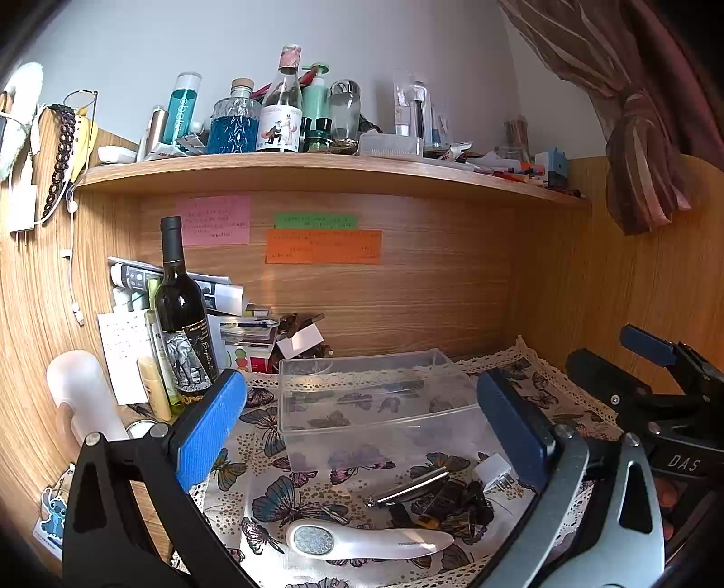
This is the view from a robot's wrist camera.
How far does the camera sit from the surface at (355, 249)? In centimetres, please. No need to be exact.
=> About 49cm
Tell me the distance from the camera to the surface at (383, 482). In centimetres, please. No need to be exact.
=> About 26cm
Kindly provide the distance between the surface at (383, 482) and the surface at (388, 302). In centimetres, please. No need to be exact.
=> About 34cm
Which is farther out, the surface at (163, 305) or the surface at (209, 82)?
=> The surface at (209, 82)
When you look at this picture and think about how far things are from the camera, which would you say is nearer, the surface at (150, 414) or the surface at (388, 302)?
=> The surface at (150, 414)
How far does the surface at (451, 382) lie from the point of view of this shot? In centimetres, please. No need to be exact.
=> About 40cm
